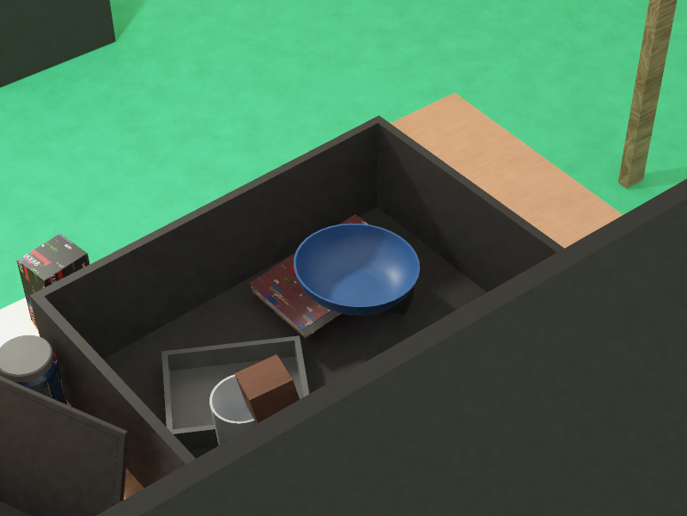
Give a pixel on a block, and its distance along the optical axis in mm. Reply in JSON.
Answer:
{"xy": [266, 388], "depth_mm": 1603}

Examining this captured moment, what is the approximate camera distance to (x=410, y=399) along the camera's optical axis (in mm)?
1146

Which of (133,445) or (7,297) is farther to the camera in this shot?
(7,297)

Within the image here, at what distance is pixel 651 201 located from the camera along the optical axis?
125.2 cm

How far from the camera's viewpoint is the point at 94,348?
185.9 cm

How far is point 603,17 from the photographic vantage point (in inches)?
147.77

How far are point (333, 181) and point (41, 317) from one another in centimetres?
50.1

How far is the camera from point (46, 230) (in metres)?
3.12

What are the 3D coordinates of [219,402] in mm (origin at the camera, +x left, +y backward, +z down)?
(159, -1713, 186)

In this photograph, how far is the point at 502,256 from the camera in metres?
1.90

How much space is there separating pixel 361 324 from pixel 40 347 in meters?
0.47

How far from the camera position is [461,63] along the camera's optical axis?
11.807 ft

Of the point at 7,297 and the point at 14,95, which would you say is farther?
the point at 14,95

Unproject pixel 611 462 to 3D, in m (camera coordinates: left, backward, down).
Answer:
(-0.300, -1.496, 0.229)

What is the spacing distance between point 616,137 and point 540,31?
0.49m

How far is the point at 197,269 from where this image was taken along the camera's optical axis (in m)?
1.91

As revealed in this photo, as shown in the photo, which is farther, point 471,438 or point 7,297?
point 7,297

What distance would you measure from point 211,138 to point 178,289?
1508mm
